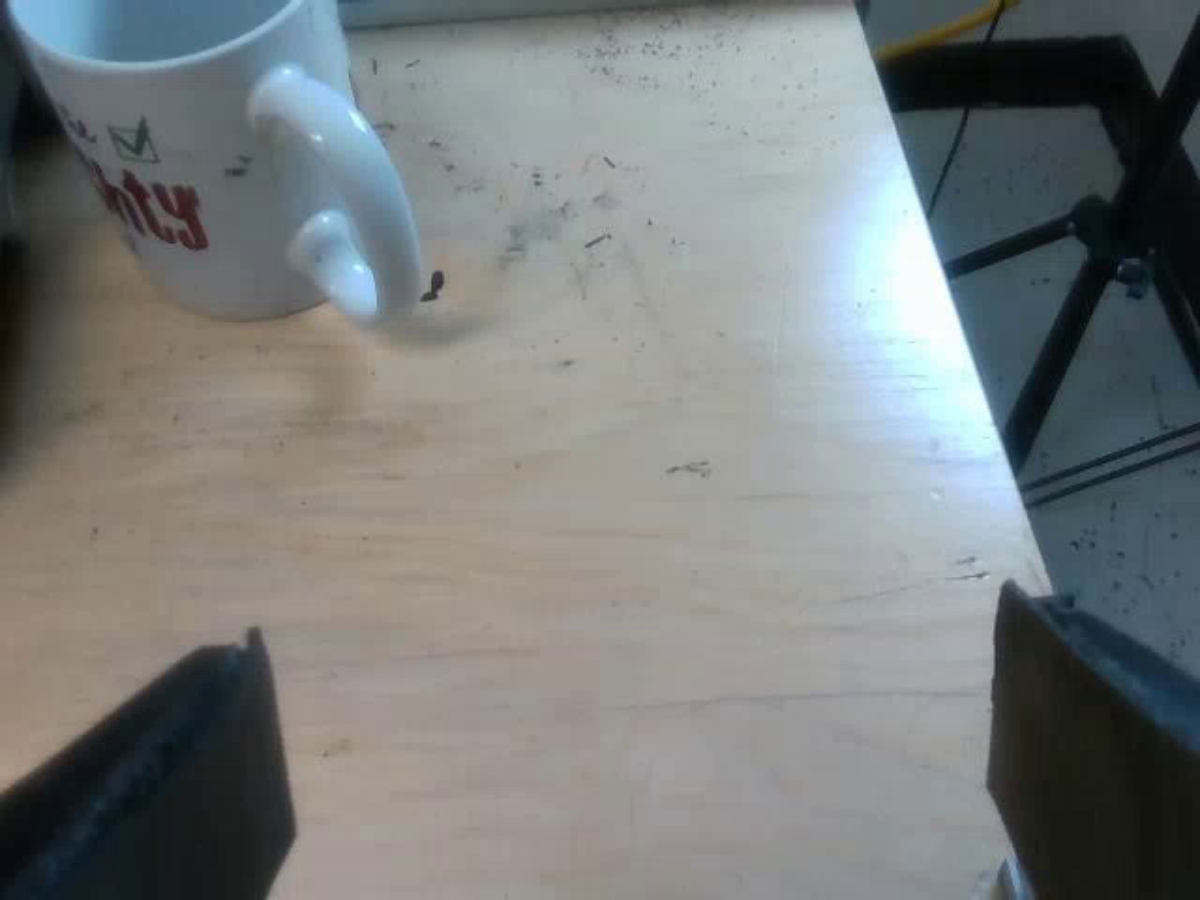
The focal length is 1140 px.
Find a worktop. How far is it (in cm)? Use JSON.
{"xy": [657, 563], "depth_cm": 30.7}
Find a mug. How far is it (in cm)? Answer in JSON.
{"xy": [188, 150], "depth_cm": 29.6}
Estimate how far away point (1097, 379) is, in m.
1.282
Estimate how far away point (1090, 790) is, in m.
0.088
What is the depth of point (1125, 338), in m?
1.310
